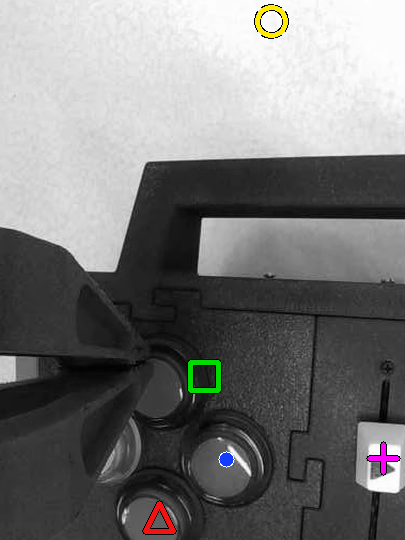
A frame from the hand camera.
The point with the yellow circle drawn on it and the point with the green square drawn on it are 17.7 cm apart.
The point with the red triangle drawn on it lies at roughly 14.6 cm from the camera.
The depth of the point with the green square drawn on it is 14.9 cm.
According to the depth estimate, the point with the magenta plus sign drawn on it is 12.1 cm from the camera.
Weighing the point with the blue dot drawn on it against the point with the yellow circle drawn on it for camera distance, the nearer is the point with the blue dot drawn on it.
